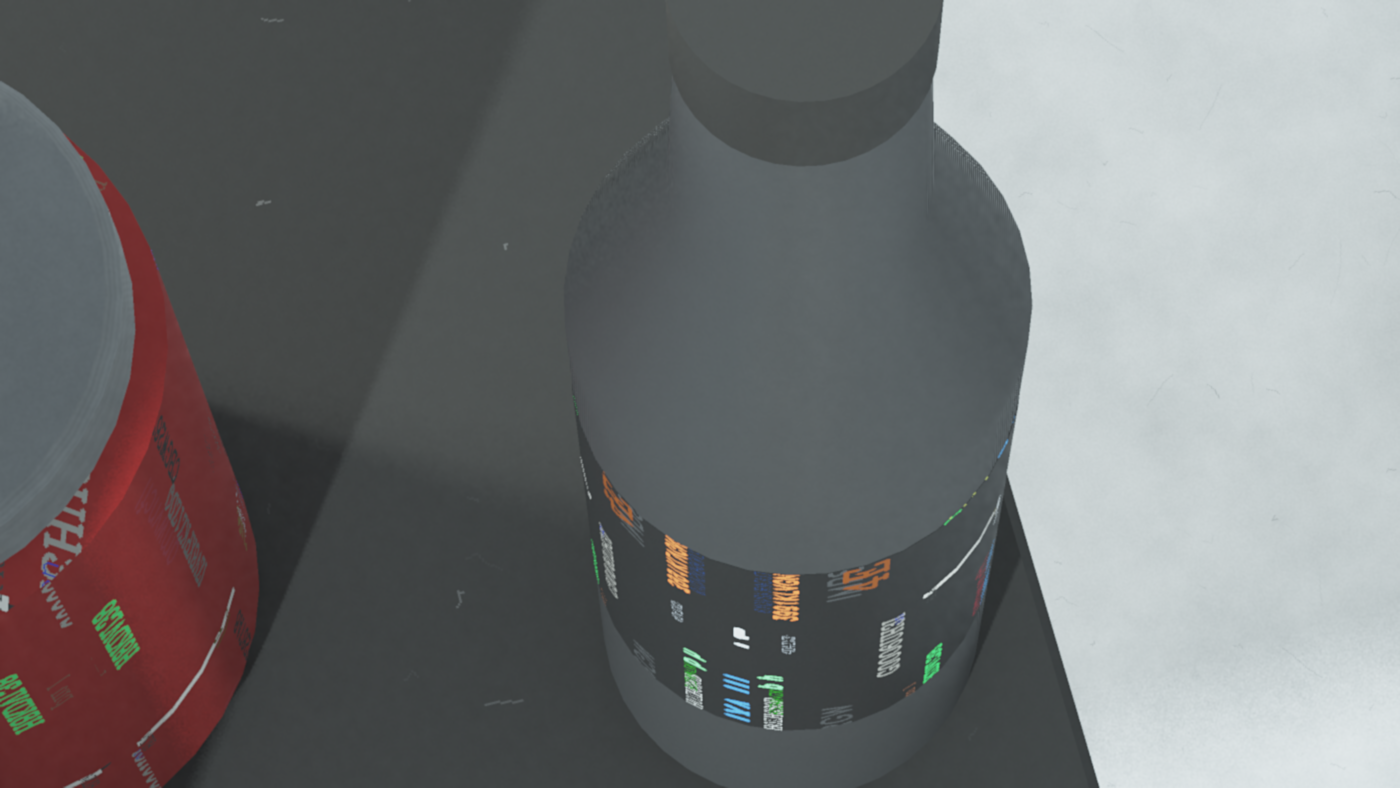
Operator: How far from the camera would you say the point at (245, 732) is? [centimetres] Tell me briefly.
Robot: Roughly 64.4 centimeters from the viewpoint.
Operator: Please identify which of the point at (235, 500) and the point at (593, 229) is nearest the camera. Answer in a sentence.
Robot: The point at (593, 229) is closest.
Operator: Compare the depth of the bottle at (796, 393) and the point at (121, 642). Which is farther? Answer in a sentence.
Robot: I'd go with the point at (121, 642).
